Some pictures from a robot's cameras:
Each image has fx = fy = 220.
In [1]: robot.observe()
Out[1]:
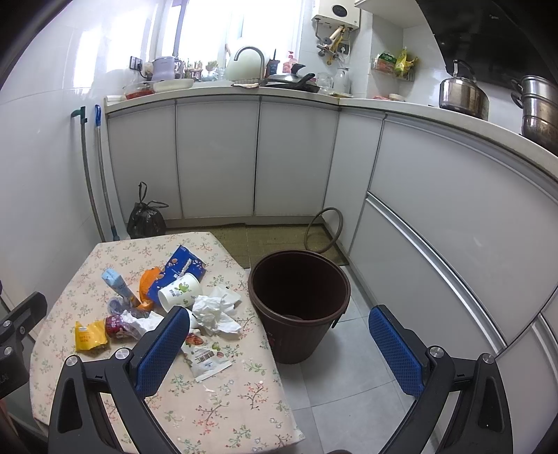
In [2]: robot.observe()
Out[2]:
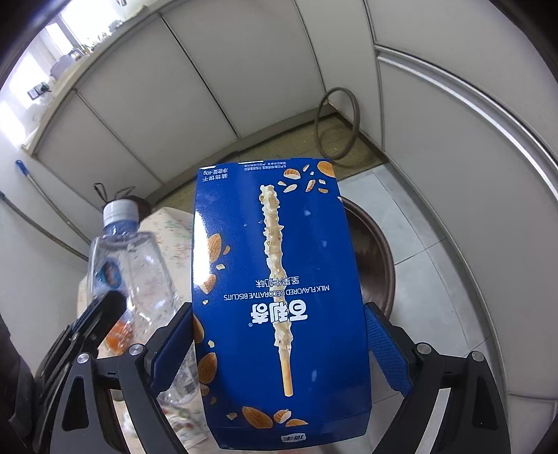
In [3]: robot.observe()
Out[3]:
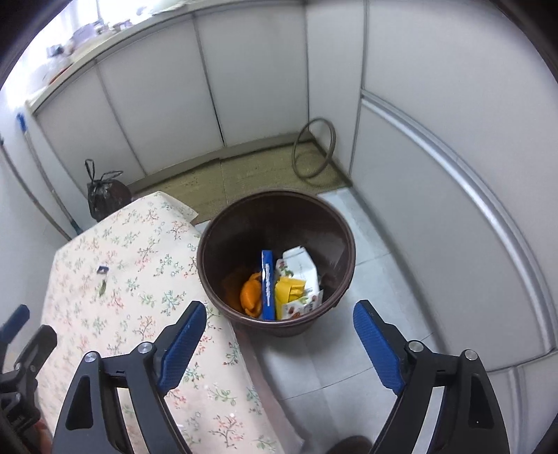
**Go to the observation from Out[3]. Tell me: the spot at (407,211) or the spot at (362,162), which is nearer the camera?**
the spot at (407,211)

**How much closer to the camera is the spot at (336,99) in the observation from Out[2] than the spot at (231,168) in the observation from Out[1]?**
36.2 centimetres

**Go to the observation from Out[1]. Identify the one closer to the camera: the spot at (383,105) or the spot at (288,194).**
the spot at (383,105)

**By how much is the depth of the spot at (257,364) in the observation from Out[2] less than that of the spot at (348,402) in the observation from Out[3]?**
31.6 centimetres

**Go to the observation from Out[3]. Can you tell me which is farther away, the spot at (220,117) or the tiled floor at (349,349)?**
the spot at (220,117)

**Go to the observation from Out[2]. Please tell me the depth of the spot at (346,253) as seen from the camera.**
11.4 centimetres

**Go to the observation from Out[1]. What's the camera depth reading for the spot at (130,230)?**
86.2 centimetres

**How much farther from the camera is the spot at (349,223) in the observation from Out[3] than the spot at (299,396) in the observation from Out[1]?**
17.9 centimetres

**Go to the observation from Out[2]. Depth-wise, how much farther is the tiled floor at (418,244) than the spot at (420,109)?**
19.1 centimetres

